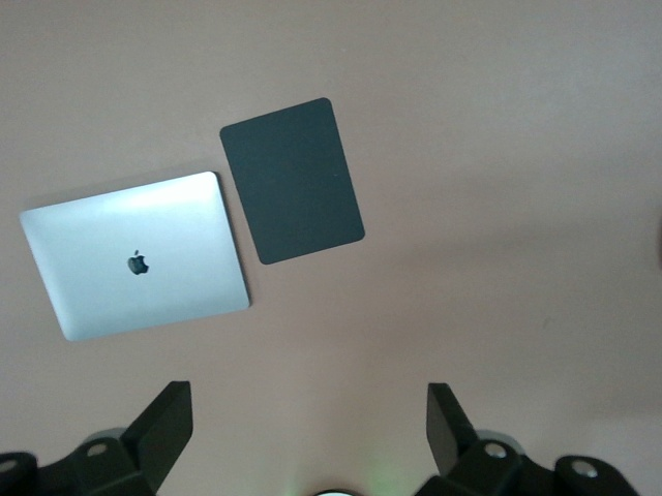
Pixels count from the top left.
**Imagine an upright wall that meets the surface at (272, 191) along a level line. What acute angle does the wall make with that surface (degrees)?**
90

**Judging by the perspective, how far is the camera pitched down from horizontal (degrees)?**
78

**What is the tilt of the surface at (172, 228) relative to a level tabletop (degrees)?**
1

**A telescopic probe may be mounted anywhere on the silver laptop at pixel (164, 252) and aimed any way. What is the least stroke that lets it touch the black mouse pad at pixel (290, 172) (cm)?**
2.0

